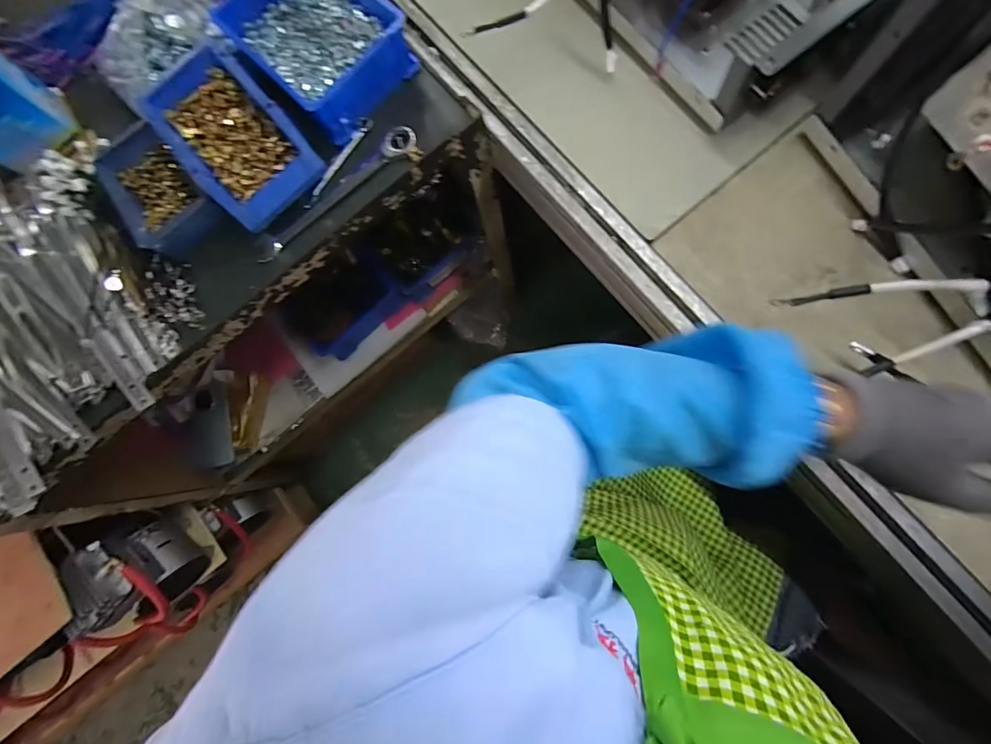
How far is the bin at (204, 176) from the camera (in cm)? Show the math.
Edges: (173, 72), (290, 204)
True size ≈ 20.1 cm
Apparent size = √((290 − 173)² + (204 − 72)²) = 176 px
Focal length ≈ 430 px
Depth = focal length × true size / apparent size = 430 × 20.1 / 176 = 49.1 cm
